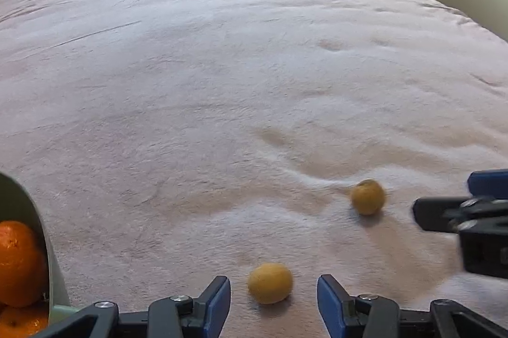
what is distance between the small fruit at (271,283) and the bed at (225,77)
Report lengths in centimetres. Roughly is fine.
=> I'd say 27 centimetres.
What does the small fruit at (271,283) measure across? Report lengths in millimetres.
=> The small fruit at (271,283): about 27 millimetres.
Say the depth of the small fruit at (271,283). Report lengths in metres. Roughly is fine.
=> That's 0.19 metres.
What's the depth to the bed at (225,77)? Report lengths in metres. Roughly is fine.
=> About 0.38 metres.
